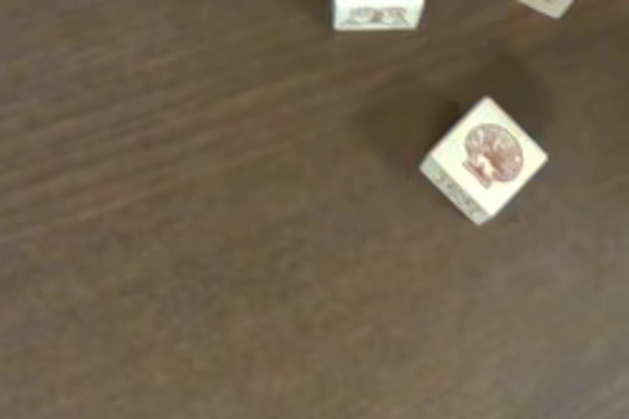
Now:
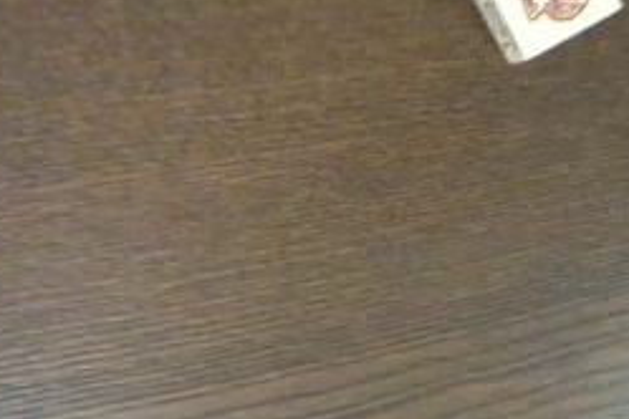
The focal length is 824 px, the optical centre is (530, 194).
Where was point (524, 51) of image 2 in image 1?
[487, 211]
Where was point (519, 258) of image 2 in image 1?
[532, 373]
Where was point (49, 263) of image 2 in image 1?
out of view
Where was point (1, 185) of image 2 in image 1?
out of view
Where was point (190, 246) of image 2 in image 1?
out of view
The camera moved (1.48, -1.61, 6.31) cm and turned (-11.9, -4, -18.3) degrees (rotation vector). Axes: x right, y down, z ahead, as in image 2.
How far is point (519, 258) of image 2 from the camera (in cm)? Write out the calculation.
Match in image 1: (532, 373)
Lens distortion: small
Corrected for the turn = (532, 373) rotated by (11.9, 4, 18.3) degrees = (560, 203)
Parallax in y = 203 - 258 = -55 px
Pixels from centre = 203 - 194 = 9 px
Depth = (focal length * move down - pixels from centre * move ahead) / parallax = (824 * (-1.61) - 9 * 6.31) / (-55) = (-1326.64 - 56.79) / (-55) = -1383.43 / (-55) = 25.2 cm
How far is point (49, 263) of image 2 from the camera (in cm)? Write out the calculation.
Match in image 1: out of view, so can't triangulate
Estimated depth ≈ 22.3 cm
